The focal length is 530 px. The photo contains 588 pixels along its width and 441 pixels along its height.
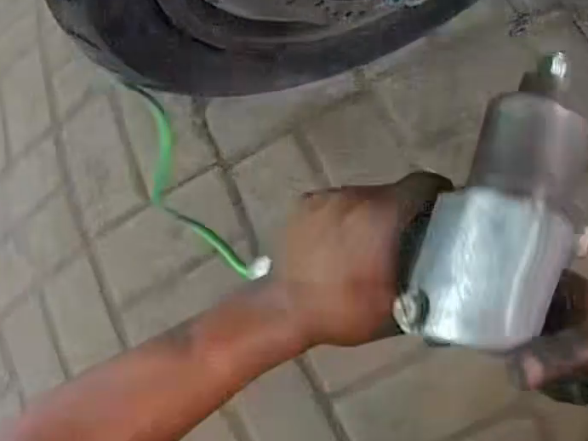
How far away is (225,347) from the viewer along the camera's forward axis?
27.5 centimetres

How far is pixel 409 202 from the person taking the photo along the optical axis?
29.6 centimetres

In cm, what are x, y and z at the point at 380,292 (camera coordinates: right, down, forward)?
(4.8, 4.0, 28.5)

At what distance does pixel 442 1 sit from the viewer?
54.2 centimetres

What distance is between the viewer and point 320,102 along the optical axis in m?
0.673

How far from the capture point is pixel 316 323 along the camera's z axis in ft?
0.920

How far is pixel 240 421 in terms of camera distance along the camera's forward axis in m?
0.598

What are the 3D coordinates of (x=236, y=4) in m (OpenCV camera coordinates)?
(-0.053, -0.180, 0.410)

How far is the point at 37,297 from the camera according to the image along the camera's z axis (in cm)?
71.7

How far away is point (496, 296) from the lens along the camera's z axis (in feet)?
0.783

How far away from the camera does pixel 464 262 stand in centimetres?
25.1

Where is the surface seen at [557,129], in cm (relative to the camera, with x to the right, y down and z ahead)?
(13.4, -5.3, 24.9)
